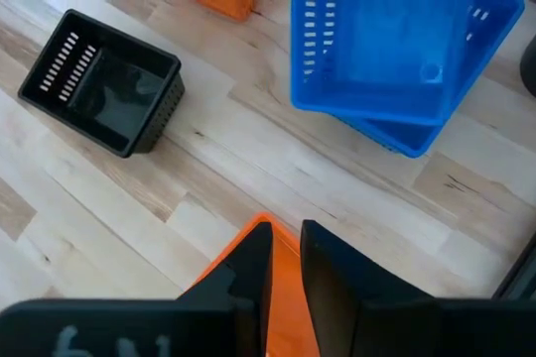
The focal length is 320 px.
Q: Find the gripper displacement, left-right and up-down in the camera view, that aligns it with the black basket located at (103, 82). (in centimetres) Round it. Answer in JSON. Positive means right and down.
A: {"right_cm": -20, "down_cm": -3}
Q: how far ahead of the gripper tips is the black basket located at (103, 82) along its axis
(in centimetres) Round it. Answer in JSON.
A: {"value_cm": 32}
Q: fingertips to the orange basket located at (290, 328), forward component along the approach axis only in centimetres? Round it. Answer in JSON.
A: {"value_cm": 15}
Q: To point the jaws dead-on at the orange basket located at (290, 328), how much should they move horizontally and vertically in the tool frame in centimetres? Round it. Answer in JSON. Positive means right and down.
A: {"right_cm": 2, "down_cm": 19}
